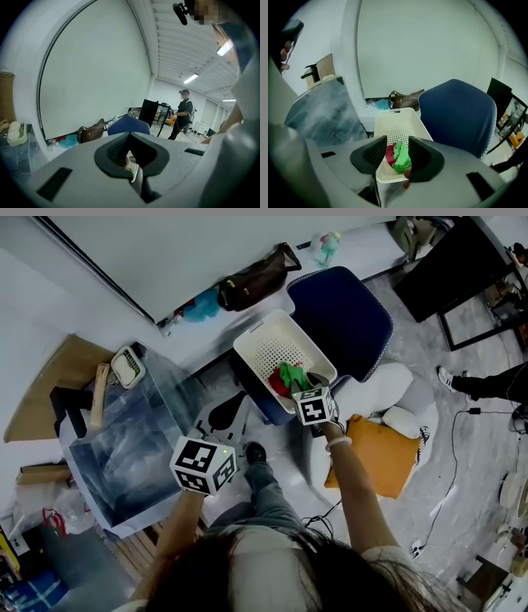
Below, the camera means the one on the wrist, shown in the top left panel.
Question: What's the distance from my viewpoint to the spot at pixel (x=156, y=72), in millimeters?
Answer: 3325 millimeters

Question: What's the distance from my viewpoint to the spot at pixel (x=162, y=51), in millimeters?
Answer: 1782 millimeters

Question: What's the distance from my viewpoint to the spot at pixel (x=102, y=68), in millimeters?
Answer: 607 millimeters

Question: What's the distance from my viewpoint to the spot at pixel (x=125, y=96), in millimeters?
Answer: 1337 millimeters

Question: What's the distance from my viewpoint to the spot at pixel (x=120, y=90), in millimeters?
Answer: 1085 millimeters

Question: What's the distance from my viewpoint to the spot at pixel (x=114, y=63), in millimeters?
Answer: 738 millimeters

